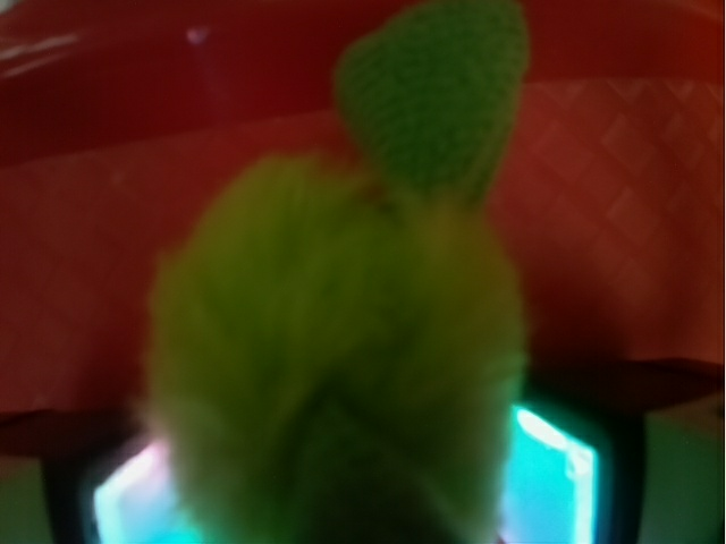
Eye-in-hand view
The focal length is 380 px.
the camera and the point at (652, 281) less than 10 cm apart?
yes
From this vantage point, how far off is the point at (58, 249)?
7 cm
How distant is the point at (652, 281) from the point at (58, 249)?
11 cm
